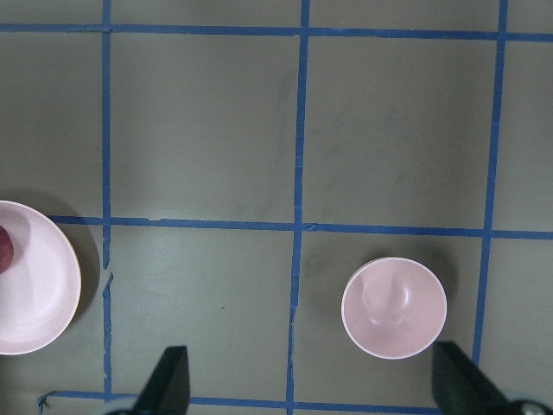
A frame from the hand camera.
**Question:** What is the distance between the red apple at (x=6, y=246) and the small pink bowl at (x=394, y=303), measured point to point (cm)?
**Answer:** A string stretched from the red apple at (x=6, y=246) to the small pink bowl at (x=394, y=303) would measure 48.6 cm.

**Question:** What width must the gripper clear to close on the small pink bowl at (x=394, y=303) (cm)?
**Answer:** A gripper closing on the small pink bowl at (x=394, y=303) needs an opening of about 12.0 cm.

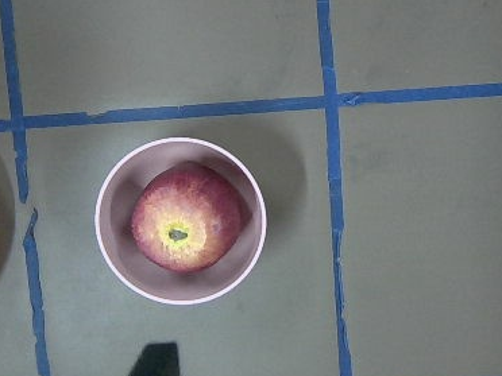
**Question:** What is the distance between the small pink bowl at (x=169, y=287) and the red apple at (x=186, y=217), measured point to point (cm)?
**Answer:** A string stretched from the small pink bowl at (x=169, y=287) to the red apple at (x=186, y=217) would measure 6.1 cm.

**Question:** What width must the gripper clear to close on the red apple (cm)?
**Answer:** A gripper closing on the red apple needs an opening of about 7.9 cm.

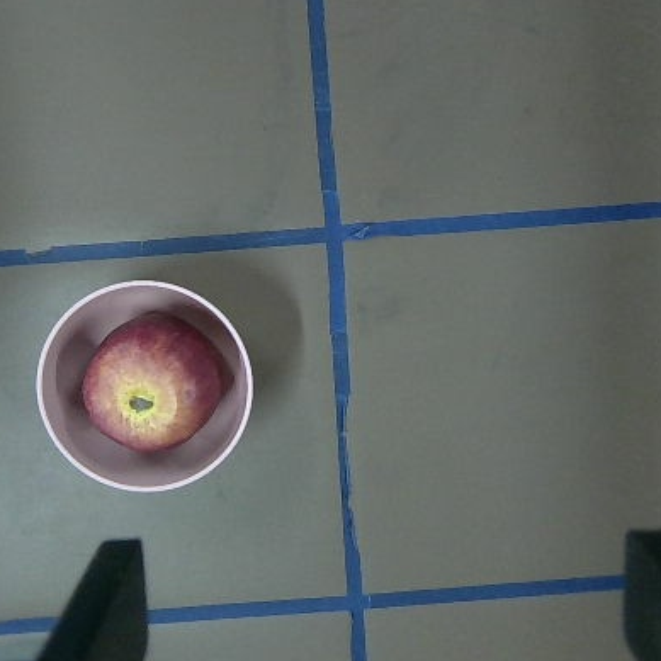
**Question:** What is the distance between the small pink bowl at (x=123, y=469) and the red apple at (x=157, y=378), measured point to point (cm)?
**Answer:** A string stretched from the small pink bowl at (x=123, y=469) to the red apple at (x=157, y=378) would measure 6.4 cm.

